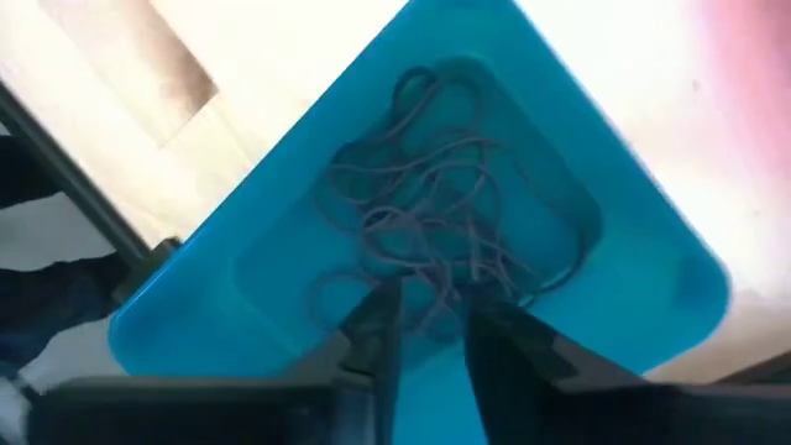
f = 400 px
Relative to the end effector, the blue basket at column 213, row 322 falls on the left.
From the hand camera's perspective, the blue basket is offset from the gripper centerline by 2.4 inches down.
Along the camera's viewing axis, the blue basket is 7.8 inches out.
